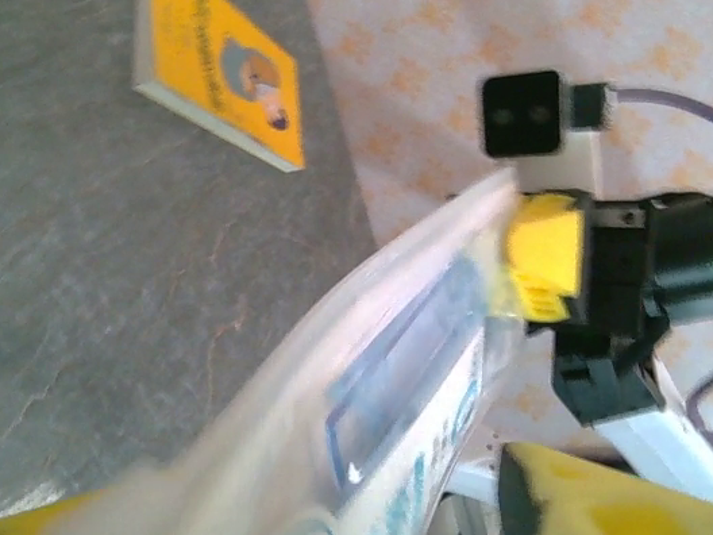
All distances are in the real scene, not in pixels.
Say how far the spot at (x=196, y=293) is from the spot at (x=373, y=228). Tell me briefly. Best guess: 40.6 cm.
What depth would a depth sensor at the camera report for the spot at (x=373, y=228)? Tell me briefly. Estimated at 81.0 cm.
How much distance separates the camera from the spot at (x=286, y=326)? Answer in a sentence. It's 55.1 cm away.
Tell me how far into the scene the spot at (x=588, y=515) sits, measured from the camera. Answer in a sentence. I'd estimate 6.7 cm.
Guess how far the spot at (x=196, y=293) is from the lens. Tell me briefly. 44.7 cm, roughly.
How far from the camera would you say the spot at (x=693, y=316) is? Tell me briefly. Roughly 31.0 cm from the viewpoint.
